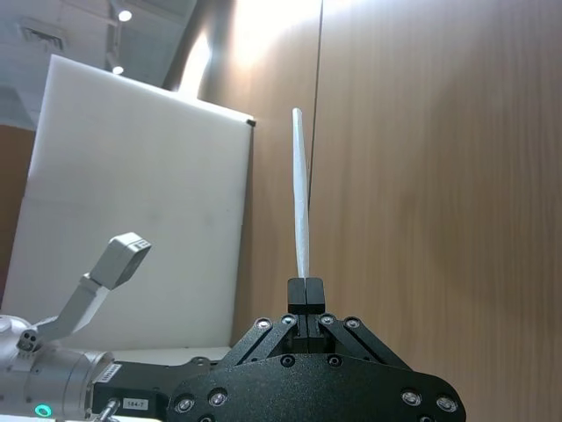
(1) how far away is point (214, 83) from the camera in this shot
Report lengths in centimeters. Roughly is fine. Answer in JSON.
Solution: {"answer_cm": 144}
(2) which is deeper point (543, 105) or point (184, 230)
Answer in JSON.
Solution: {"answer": "point (184, 230)"}
(3) what depth is point (419, 136) at
Report lengths in centimeters. Roughly is fine. Answer in JSON.
Solution: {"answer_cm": 48}
